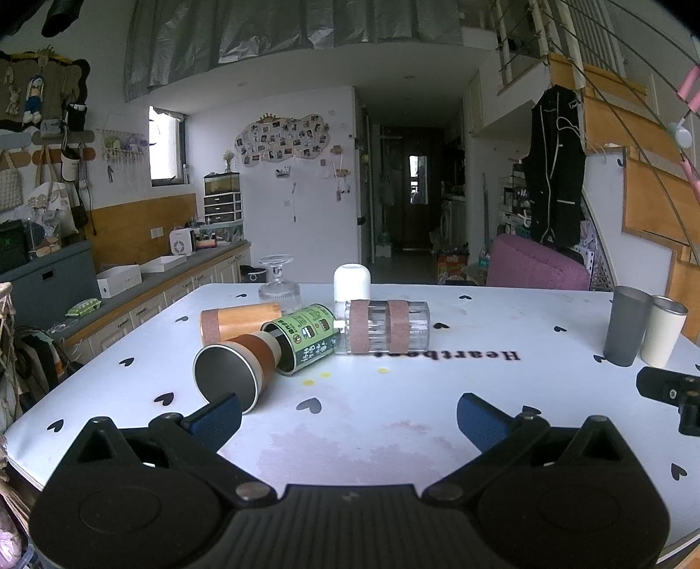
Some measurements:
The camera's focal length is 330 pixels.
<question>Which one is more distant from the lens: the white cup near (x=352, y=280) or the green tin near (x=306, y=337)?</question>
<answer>white cup</answer>
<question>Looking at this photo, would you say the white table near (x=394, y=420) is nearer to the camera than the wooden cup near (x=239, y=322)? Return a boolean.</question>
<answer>true</answer>
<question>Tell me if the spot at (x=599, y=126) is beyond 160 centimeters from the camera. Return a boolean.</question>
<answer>false</answer>
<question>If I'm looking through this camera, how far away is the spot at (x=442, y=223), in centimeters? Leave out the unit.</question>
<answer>402.5</answer>
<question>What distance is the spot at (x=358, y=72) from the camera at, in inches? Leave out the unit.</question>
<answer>78.6</answer>
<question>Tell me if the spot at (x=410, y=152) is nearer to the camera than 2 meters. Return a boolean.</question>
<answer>false</answer>
